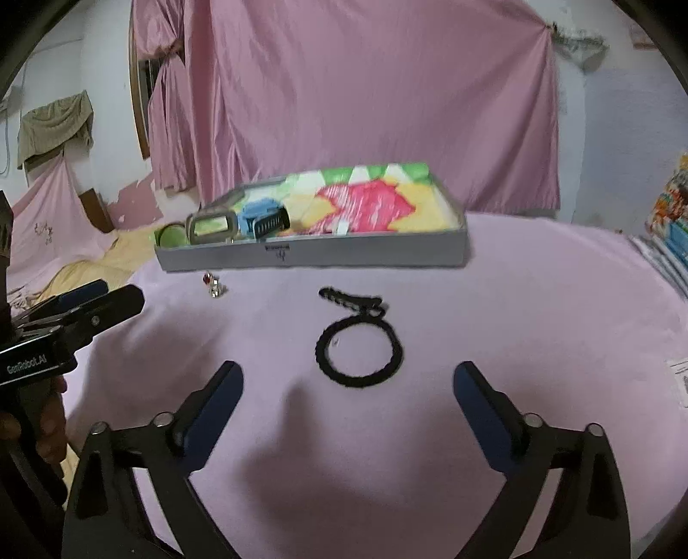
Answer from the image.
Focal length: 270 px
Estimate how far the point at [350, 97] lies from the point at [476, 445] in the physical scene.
1071 millimeters

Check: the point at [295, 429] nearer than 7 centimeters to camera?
nope

